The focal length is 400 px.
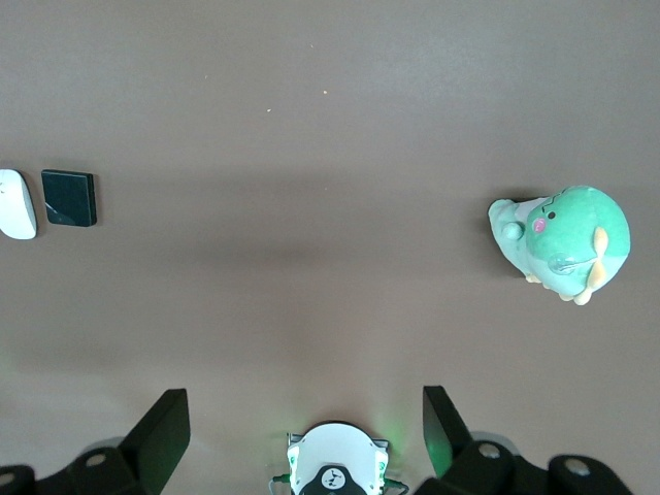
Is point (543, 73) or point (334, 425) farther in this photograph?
point (334, 425)

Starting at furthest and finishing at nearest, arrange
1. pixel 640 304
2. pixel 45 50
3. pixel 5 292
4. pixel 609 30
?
pixel 5 292
pixel 640 304
pixel 45 50
pixel 609 30

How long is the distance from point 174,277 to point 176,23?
1.242ft

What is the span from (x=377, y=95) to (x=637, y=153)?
36.9 centimetres

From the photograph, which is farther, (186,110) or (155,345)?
(155,345)

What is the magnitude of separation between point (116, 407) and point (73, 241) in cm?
33.2

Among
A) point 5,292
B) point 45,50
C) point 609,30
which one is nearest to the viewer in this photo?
point 609,30

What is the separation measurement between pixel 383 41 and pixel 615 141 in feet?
1.141

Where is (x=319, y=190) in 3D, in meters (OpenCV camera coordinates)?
(-0.019, -0.088, 0.596)

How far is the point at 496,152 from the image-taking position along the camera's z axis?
1.842ft

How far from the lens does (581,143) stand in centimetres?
55.0

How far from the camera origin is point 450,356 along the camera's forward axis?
0.669 m

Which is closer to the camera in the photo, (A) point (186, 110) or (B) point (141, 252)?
(A) point (186, 110)

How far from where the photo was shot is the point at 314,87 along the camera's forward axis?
1.810 ft

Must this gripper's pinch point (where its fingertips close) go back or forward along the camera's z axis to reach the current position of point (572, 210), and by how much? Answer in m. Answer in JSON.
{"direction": "forward", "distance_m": 0.259}

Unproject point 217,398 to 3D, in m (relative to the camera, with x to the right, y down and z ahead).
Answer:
(-0.212, 0.275, 0.731)

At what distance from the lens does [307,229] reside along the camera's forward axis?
617 millimetres

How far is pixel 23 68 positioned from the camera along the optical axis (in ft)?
1.870

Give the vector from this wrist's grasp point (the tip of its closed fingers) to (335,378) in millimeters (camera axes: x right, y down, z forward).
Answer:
(17, 168, 536)

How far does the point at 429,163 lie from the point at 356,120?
0.399ft

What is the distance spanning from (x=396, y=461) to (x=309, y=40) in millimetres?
731

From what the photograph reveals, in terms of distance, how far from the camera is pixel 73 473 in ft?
0.326

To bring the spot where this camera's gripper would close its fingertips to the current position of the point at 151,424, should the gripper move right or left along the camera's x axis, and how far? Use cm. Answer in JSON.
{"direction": "left", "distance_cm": 4.6}

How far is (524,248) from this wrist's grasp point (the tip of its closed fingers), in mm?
414

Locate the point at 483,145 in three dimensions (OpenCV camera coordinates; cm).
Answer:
(21.3, -14.6, 56.0)

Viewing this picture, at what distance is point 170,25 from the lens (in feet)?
1.767

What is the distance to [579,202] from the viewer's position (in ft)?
1.386
